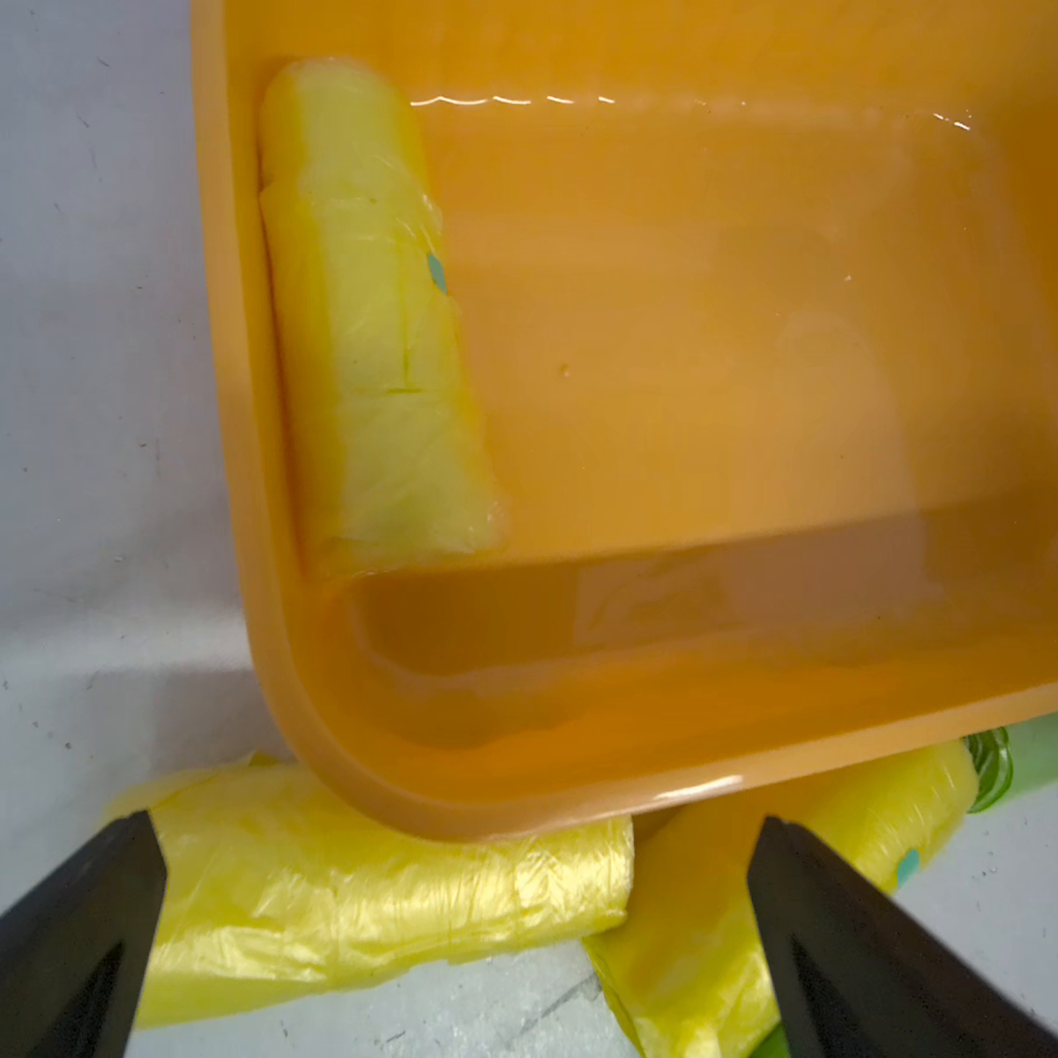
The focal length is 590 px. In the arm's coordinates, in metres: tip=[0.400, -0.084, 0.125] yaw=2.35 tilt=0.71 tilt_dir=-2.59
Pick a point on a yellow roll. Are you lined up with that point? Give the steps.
Yellow roll: at (379, 879)
Going straight down, the gripper lands at: (453, 809)
Offset right in the image: about -0.013 m
Offset up in the image: about -0.019 m
Image right, in the arm's axes = (cos(yaw), sin(yaw)) = (cos(2.35), sin(2.35)) = (-0.703, 0.711)
Image up, in the arm's axes = (-sin(yaw), cos(yaw)) = (-0.711, -0.703)
Move = offset right * image right + offset up * image up = -0.013 * (-0.703, 0.711) + (-0.019) * (-0.711, -0.703) = (0.023, 0.004) m
Target = tip + move = (0.400, -0.084) + (0.023, 0.004) = (0.423, -0.080) m
Distance to move = sqrt(0.023^2 + 0.004^2) = 0.023 m
Lined up (within 0.02 m)? 0.023 >= 0.02, so no
